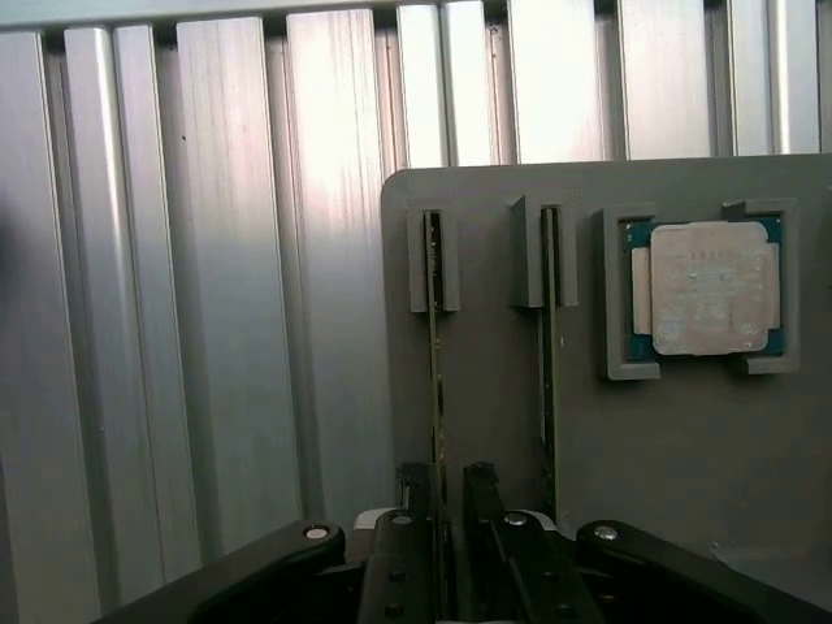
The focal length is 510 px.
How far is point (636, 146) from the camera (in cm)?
18.6
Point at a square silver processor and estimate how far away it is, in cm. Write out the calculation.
Position in the image: (713, 290)
Edge pixels: (710, 221), (716, 353)
Size in the image = √((716 − 710)² + (353 − 221)²) = 132 px
True size ≈ 4.3 cm
Distance = focal length × true size / size in the image = 510 × 4.3 / 132 = 16.6 cm
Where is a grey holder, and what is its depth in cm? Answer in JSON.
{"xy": [676, 456], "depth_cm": 18.2}
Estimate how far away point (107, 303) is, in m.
0.189
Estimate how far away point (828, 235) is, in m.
0.179
